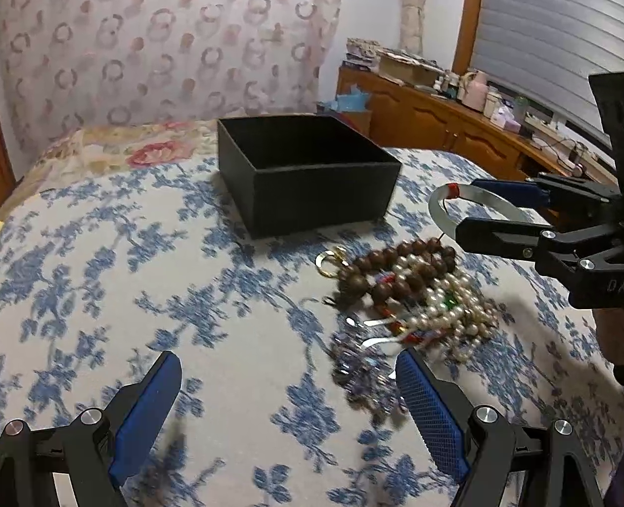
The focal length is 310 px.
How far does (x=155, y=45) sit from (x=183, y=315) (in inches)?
79.01

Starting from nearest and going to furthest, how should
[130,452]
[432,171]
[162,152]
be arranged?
[130,452] < [432,171] < [162,152]

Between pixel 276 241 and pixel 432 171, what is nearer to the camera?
pixel 276 241

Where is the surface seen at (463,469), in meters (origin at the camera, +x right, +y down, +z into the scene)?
(0.040, 0.053, 0.055)

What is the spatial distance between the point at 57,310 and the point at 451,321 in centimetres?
25.7

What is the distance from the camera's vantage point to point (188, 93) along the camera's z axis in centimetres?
169.4

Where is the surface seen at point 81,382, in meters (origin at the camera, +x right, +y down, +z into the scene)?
(-0.123, 0.068, 0.118)

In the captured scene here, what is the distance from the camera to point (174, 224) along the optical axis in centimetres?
22.7

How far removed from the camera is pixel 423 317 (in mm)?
177

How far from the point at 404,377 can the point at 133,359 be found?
0.447ft

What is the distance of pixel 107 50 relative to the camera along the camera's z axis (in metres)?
1.226

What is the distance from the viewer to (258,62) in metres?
1.760

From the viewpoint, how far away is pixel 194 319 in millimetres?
164

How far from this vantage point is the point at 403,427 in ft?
0.435

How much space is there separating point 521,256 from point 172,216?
0.247m

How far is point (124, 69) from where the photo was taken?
1367 millimetres

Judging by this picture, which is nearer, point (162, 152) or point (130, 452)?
point (130, 452)

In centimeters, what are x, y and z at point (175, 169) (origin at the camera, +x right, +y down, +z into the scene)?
(-14.5, -9.2, 29.6)

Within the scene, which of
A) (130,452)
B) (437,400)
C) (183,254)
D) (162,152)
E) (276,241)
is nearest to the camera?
(130,452)

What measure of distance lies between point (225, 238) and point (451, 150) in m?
1.522

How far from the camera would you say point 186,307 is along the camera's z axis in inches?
6.67

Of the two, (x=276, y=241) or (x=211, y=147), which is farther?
(x=211, y=147)

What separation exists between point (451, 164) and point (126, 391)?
0.496 m
